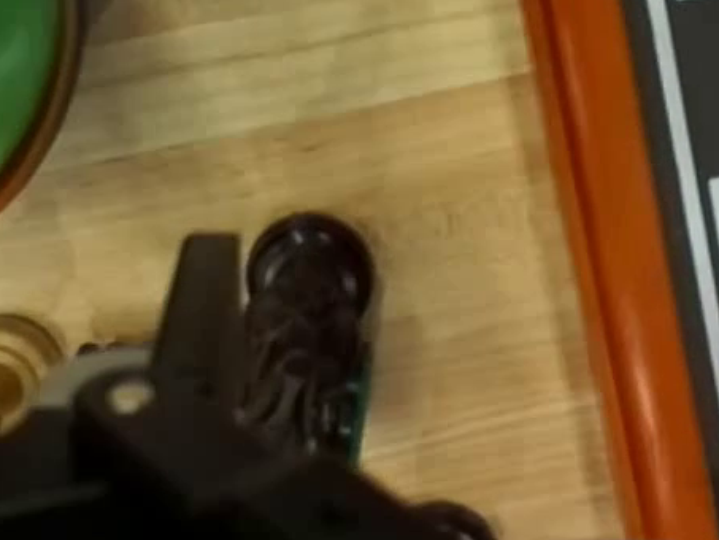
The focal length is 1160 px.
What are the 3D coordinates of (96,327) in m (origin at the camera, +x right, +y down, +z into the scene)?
(-0.065, 0.014, 0.288)

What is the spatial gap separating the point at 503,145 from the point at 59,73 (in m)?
0.11

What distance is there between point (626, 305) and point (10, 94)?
0.469 ft

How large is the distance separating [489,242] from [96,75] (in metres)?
0.10

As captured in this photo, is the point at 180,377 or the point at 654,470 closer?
the point at 180,377

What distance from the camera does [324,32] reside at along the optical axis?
0.26m

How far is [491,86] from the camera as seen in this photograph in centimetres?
26.4

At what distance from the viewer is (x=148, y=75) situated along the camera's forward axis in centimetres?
26.6

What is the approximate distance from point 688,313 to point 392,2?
95 mm

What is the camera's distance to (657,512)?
0.28 m

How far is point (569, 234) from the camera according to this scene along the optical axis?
0.863ft

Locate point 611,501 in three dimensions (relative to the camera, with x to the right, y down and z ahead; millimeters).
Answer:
(63, 57, 298)

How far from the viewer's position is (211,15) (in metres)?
0.26

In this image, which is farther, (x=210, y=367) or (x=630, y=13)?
(x=630, y=13)

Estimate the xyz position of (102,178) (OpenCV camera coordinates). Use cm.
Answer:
(-6.1, -2.2, 27.4)

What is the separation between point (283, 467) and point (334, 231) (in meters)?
0.18

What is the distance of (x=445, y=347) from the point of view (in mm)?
287

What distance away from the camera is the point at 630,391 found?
268 millimetres

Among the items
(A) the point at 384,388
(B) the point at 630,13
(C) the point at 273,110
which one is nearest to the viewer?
(B) the point at 630,13

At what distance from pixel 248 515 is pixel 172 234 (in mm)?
193

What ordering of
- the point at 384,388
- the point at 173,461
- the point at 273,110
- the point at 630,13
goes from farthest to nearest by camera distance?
the point at 384,388 → the point at 273,110 → the point at 630,13 → the point at 173,461

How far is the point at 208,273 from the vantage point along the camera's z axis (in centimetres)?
14.1
